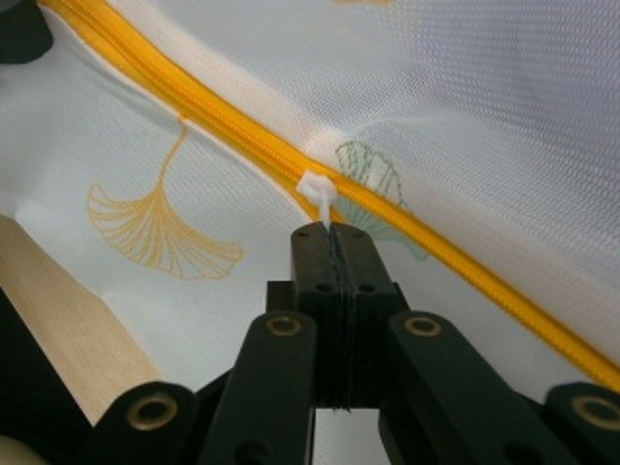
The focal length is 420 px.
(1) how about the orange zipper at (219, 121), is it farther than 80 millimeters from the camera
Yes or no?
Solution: yes
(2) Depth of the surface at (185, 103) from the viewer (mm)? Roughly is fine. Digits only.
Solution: 150
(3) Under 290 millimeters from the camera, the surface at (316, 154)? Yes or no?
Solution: yes
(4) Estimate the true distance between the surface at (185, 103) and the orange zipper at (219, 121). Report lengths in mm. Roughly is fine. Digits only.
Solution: 15
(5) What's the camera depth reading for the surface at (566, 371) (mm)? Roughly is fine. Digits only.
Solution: 121
